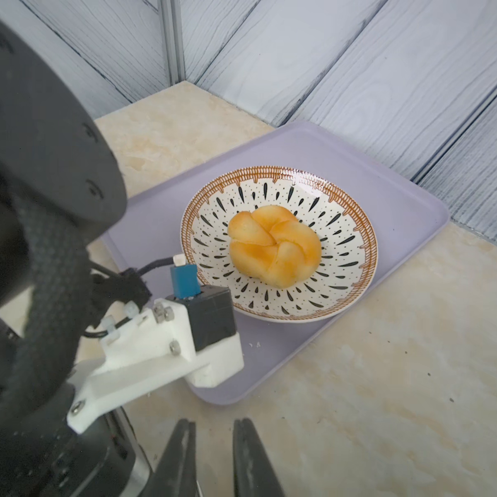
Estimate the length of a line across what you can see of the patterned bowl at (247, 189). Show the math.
True span ~ 19.0 cm
Edges: (185, 212), (373, 275)
Apparent span = sqrt((373 - 185)**2 + (275 - 212)**2) = 198 px
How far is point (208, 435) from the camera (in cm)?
22.2
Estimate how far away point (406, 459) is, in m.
0.211
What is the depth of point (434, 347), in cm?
25.7
